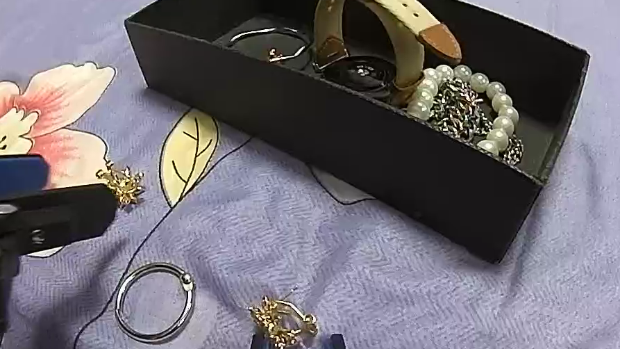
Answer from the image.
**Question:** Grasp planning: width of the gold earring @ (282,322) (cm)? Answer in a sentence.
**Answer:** The gold earring @ (282,322) has a width of 1.4 cm.

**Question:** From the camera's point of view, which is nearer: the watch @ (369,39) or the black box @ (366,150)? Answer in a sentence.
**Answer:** The nearer to the camera, of the watch @ (369,39) and the black box @ (366,150), is the black box.

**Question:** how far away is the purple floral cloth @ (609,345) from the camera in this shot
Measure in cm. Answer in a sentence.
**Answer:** The z-distance from the camera to the purple floral cloth @ (609,345) is 10.8 cm.

